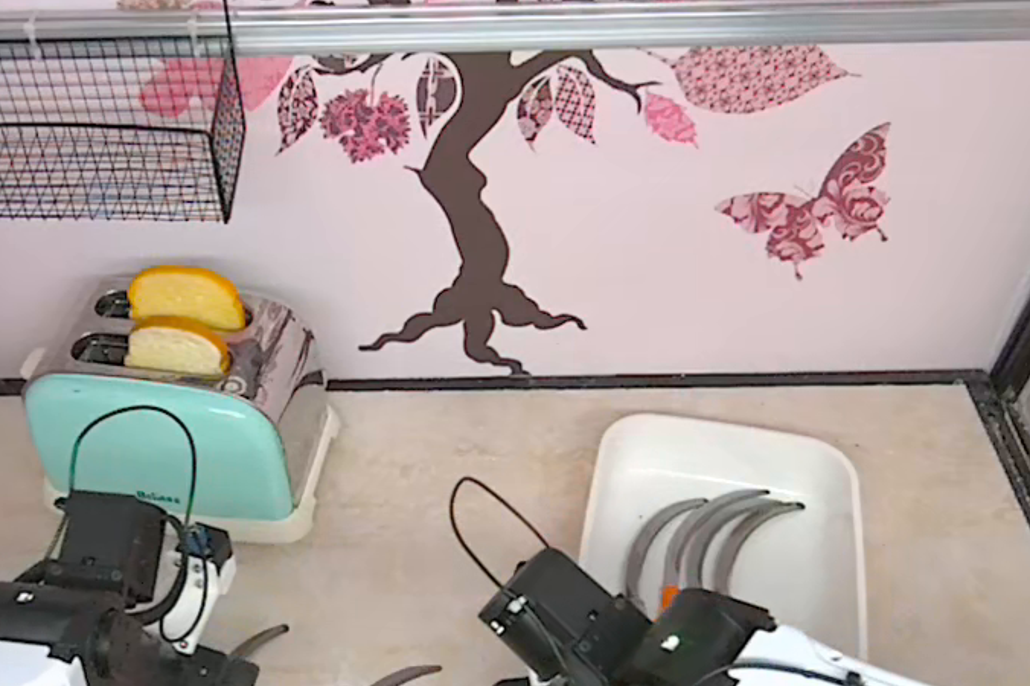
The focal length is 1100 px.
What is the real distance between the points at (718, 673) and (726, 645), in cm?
2.2
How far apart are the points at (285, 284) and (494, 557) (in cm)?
37.7
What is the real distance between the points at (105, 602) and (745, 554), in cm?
68.8
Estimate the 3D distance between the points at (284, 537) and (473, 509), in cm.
19.5
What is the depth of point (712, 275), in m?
1.197
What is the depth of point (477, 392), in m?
1.238
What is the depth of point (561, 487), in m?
1.157
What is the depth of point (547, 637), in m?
0.648
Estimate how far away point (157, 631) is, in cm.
74.5
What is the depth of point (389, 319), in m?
1.229
